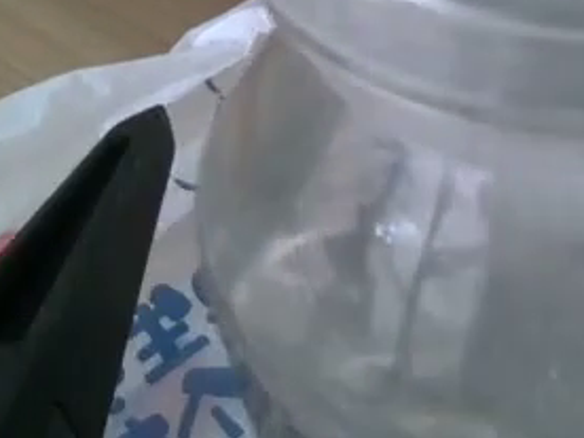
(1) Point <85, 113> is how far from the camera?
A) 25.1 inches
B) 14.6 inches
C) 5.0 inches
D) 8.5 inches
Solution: D
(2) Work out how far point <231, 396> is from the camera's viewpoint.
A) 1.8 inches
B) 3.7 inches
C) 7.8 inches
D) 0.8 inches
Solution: C
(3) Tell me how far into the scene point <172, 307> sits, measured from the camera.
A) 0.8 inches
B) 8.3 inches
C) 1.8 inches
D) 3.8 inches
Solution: B
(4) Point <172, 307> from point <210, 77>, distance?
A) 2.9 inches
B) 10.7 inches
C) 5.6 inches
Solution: A
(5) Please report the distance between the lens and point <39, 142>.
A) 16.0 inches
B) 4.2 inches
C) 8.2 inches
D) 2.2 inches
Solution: C
